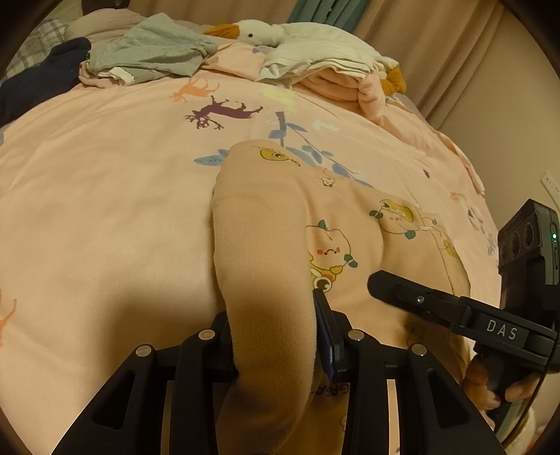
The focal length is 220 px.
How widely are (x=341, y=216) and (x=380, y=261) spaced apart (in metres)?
0.04

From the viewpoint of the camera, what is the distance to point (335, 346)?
0.07 meters

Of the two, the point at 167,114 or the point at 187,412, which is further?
the point at 167,114

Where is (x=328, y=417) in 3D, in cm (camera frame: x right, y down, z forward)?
(2.4, 8.7, 7.9)

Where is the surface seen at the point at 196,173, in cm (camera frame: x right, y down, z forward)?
(-6.6, -5.5, 16.0)

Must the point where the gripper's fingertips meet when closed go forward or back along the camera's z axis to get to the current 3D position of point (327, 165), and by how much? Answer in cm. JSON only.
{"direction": "forward", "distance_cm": 10.4}

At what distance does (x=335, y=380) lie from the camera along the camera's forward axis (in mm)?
66

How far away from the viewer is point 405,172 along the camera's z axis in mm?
329

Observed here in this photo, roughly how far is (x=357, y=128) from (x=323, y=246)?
1.130 feet

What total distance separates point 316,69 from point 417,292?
17.52 inches

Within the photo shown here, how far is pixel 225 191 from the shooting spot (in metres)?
0.11

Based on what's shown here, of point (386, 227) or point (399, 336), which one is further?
point (386, 227)

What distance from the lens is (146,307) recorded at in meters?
0.09

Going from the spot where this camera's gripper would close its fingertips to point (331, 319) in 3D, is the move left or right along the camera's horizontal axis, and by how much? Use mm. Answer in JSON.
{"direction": "right", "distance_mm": 23}

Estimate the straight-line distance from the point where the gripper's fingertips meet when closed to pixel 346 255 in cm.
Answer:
5.0

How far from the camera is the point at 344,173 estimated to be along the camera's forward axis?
9.35 inches

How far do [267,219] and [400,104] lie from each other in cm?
67.9

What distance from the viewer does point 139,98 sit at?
7.97 inches

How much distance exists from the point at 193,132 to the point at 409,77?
1486 millimetres

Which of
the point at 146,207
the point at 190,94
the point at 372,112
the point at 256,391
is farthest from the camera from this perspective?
the point at 372,112

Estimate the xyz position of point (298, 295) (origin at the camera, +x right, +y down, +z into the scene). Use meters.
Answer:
(0.007, 0.022, 0.083)

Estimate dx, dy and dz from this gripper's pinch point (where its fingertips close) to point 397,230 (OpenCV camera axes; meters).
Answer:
(0.088, -0.042, 0.012)

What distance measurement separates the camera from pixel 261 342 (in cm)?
7.3

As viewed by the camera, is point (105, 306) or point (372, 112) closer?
point (105, 306)

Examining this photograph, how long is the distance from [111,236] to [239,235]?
0.284 feet

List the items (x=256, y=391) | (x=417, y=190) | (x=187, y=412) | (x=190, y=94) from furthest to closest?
(x=417, y=190) → (x=190, y=94) → (x=256, y=391) → (x=187, y=412)

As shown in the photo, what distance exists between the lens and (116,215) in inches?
4.47
